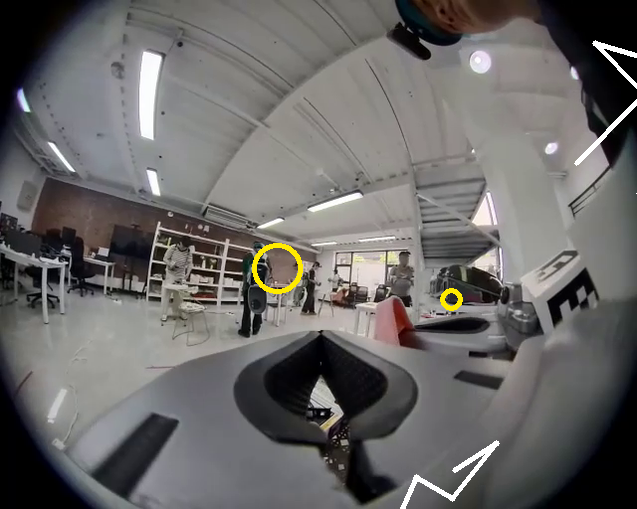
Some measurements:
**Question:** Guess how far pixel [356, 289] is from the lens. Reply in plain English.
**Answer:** Maybe 5.47 meters.

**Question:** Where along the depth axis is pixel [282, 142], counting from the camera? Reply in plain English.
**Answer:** Looks like 1.68 meters.

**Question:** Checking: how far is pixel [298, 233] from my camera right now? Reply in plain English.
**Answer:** Somewhere near 5.43 meters.

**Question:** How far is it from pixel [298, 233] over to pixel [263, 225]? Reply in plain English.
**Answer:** Somewhere around 1.56 meters.

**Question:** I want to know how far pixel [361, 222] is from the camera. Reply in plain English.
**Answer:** Around 4.20 meters.

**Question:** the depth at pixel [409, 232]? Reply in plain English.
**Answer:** 4.49 meters, roughly.

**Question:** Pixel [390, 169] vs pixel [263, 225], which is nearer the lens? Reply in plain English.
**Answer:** It's pixel [390, 169].

